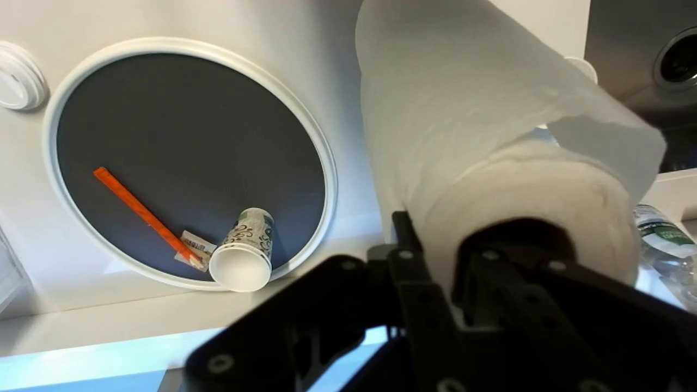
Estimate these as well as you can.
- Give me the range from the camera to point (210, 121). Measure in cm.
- It's 58.7 centimeters away.
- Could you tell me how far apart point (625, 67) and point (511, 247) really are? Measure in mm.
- Just about 836 millimeters.
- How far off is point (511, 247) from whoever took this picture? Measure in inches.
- Estimated at 5.2 inches.
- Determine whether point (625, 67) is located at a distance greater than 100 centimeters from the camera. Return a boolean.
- false
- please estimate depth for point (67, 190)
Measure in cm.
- Somewhere near 65.0 centimeters.
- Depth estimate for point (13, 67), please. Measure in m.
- Approximately 0.537 meters.
